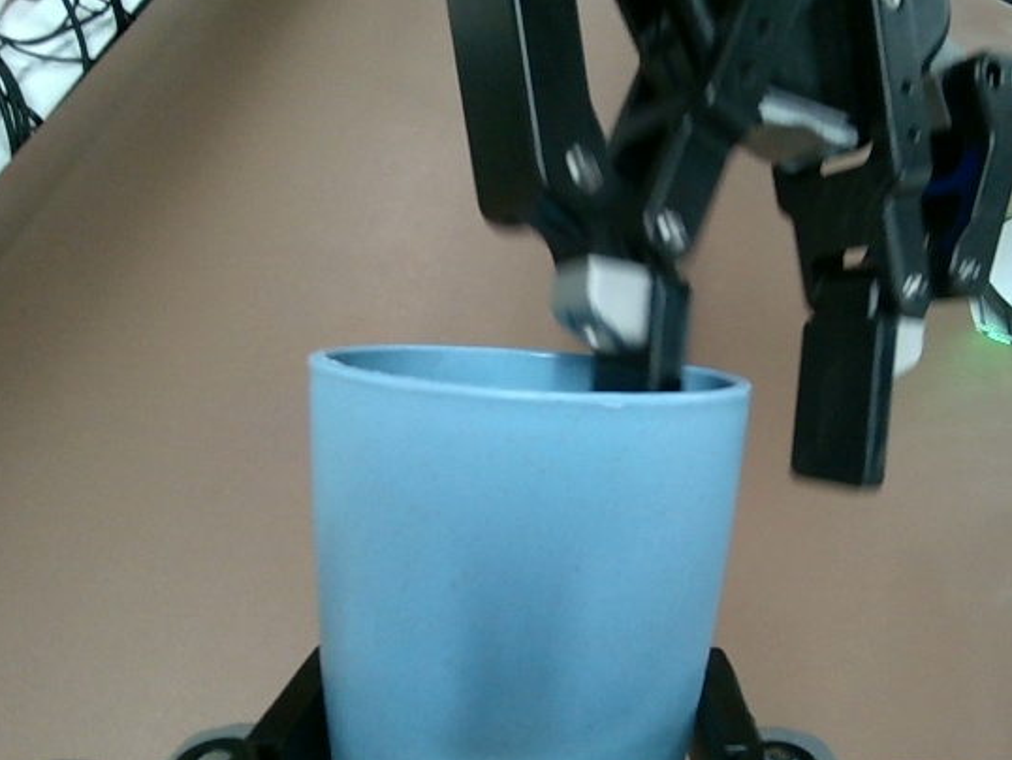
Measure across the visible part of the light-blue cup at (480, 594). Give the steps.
Physical size ≈ 6.8 cm
Edges: (320, 594), (719, 594)
Size in pixels = 719 − 320 = 399 px
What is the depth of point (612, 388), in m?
0.153
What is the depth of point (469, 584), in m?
0.107
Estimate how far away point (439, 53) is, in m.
0.796
